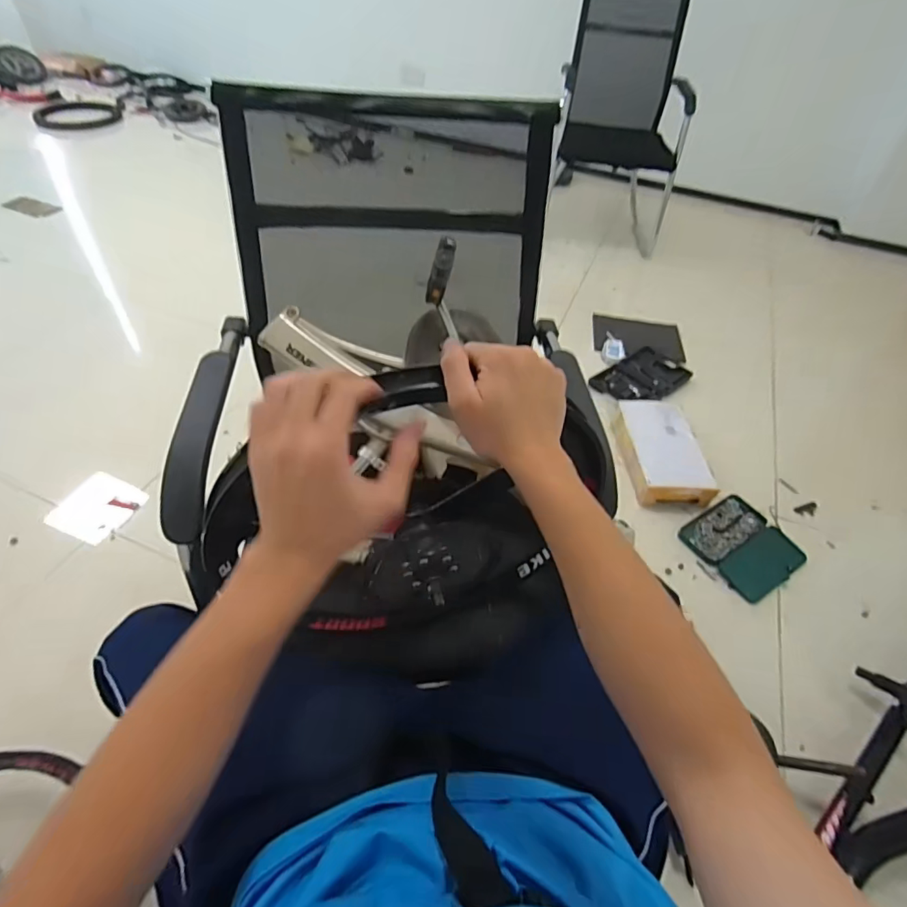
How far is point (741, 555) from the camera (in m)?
1.336
